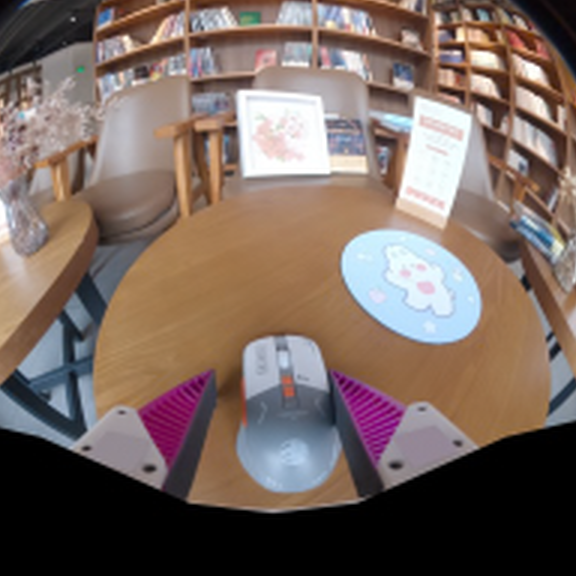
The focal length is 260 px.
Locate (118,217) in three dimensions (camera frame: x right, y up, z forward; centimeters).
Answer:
(-46.3, 18.9, 59.2)

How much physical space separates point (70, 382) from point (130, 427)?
0.744 meters

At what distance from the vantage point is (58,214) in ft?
1.345

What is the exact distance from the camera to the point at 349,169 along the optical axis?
81.3 cm

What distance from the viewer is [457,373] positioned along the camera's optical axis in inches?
8.19

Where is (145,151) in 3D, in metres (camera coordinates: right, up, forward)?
(-0.564, 0.542, 0.831)

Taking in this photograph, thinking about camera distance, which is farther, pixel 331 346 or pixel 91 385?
pixel 91 385

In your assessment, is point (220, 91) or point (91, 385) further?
point (220, 91)

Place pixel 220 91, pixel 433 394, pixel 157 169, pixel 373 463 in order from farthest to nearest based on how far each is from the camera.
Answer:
pixel 220 91
pixel 157 169
pixel 433 394
pixel 373 463

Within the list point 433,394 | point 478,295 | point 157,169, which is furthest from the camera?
point 157,169

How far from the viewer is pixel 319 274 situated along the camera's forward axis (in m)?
0.302

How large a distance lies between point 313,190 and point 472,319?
35.6cm

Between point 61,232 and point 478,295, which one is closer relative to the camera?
point 478,295

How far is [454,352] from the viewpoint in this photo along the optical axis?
0.742ft

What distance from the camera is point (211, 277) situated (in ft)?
0.949

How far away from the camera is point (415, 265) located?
320 millimetres

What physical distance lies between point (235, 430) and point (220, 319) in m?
0.111

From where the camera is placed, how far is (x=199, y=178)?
43.15 inches

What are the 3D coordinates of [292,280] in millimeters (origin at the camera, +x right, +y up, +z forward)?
(5, 8, 293)

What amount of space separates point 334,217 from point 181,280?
25.0cm

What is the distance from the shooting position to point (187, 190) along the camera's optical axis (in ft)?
2.397

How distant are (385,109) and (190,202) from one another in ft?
6.002

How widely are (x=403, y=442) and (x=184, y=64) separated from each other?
6.887ft
